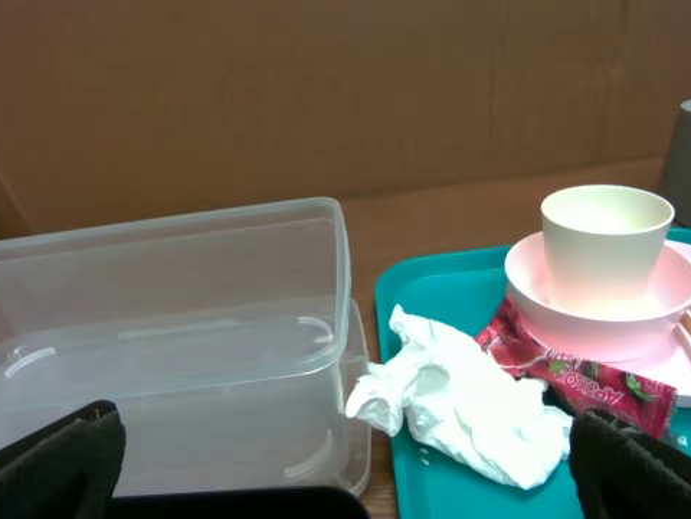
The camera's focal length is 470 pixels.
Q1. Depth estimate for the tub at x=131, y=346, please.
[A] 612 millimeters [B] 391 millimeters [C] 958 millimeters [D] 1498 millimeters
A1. [B] 391 millimeters

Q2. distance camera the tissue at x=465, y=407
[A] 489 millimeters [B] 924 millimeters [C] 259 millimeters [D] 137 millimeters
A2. [C] 259 millimeters

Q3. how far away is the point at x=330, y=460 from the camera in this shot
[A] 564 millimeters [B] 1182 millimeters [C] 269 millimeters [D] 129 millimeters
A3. [C] 269 millimeters

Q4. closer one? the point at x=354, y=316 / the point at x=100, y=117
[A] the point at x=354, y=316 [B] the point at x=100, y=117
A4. [A] the point at x=354, y=316

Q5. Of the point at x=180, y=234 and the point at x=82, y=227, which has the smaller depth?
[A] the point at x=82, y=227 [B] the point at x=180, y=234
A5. [B] the point at x=180, y=234

